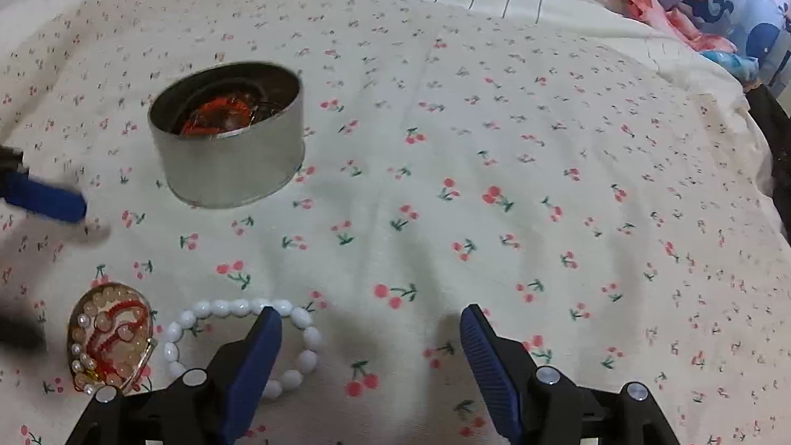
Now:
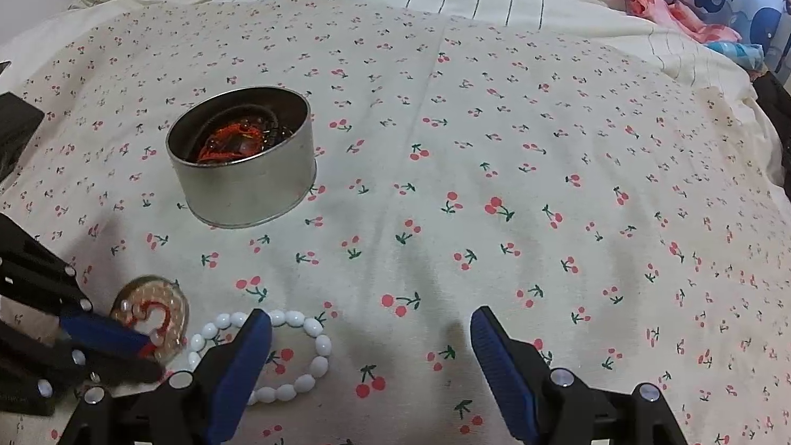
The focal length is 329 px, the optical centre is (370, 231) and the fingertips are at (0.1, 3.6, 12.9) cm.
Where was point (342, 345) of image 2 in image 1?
[332, 338]
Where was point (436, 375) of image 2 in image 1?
[434, 373]
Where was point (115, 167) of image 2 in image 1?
[94, 142]
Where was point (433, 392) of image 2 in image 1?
[431, 390]
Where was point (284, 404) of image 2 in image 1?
[270, 403]
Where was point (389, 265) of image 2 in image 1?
[384, 253]
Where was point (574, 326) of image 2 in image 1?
[574, 322]
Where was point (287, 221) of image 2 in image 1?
[273, 202]
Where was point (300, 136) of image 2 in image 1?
[290, 113]
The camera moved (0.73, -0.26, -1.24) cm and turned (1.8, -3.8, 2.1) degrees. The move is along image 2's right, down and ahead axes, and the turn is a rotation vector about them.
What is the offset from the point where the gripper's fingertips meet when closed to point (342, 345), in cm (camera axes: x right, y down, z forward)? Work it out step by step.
In image 1: (332, 338)
Lens distortion: small
Without the rotation = (332, 338) rotated by (-1.8, 3.8, -2.1) degrees = (358, 350)
Shift in x = 358 - 342 = 16 px
Pixels from centre = 358 - 370 = -12 px
Depth = (focal length * move right - pixels from centre * move ahead) / shift = (329 * 0.73 - (-12) * (-1.24)) / 16 = (240.17 - 14.88) / 16 = 225.29 / 16 = 14.1 cm
Right of the camera ~ -1.3 cm
Down from the camera ~ 5.1 cm
Offset = (right, down, depth) - fingertips = (-1.3, 5.1, 14.1) - (0.1, 3.6, 12.9) = (-1.4, 1.5, 1.2) cm
Between the fingers? maybe
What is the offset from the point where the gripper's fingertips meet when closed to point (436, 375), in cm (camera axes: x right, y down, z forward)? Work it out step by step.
In image 1: (434, 373)
Lens distortion: small
Without the rotation = (434, 373) rotated by (-1.8, 3.8, -2.1) degrees = (464, 385)
Shift in x = 464 - 436 = 28 px
Pixels from centre = 464 - 370 = 94 px
Depth = (focal length * move right - pixels from centre * move ahead) / shift = (329 * 0.73 - 94 * (-1.24)) / 28 = (240.17 - (-116.56)) / 28 = 356.73 / 28 = 12.7 cm
Right of the camera ~ 2.8 cm
Down from the camera ~ 6.1 cm
Offset = (right, down, depth) - fingertips = (2.8, 6.1, 12.7) - (0.1, 3.6, 12.9) = (2.7, 2.5, -0.2) cm
Between the fingers? no
